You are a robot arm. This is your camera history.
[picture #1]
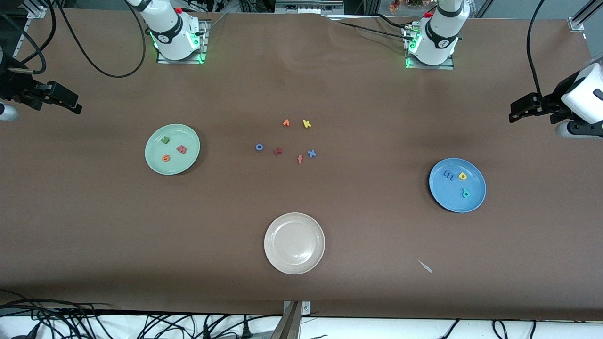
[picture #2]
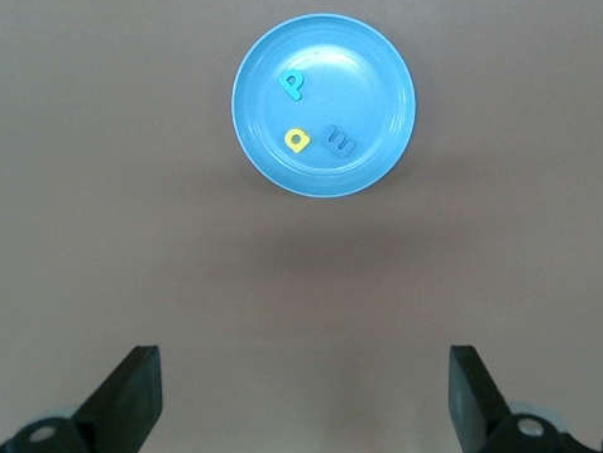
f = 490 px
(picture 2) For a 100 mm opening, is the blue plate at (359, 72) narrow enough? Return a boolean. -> false
